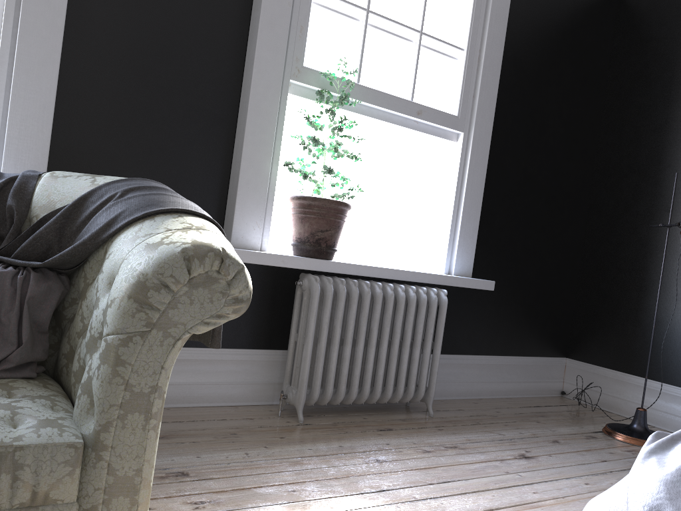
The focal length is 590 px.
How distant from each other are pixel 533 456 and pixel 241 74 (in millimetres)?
2667

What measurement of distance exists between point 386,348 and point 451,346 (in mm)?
986

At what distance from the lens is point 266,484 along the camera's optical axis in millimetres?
2375

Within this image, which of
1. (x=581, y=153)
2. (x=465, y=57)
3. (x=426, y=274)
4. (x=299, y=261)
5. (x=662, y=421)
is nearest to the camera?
(x=299, y=261)

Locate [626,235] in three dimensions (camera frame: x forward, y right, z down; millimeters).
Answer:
(4743, 2298, -258)

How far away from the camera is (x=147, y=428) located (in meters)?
1.51

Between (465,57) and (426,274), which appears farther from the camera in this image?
(465,57)

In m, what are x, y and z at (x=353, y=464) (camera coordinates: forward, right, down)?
(2.74, 0.06, 0.91)

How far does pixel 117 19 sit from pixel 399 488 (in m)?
2.60

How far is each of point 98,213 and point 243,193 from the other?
1333 mm

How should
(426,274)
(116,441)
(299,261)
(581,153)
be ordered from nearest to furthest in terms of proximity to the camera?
(116,441) → (299,261) → (426,274) → (581,153)

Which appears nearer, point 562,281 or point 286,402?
point 286,402

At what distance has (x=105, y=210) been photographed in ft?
6.34

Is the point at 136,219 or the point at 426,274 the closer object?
the point at 136,219

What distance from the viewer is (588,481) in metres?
2.95

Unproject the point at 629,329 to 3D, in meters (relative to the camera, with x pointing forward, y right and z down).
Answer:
(4.64, 2.28, 0.49)

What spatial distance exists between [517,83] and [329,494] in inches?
134

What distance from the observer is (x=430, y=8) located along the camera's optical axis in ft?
12.7

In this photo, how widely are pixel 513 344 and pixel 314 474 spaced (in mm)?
2646

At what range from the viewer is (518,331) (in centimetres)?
474

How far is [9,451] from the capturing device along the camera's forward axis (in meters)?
1.37

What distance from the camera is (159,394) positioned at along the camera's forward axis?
1.53m

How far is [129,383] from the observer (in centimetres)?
148
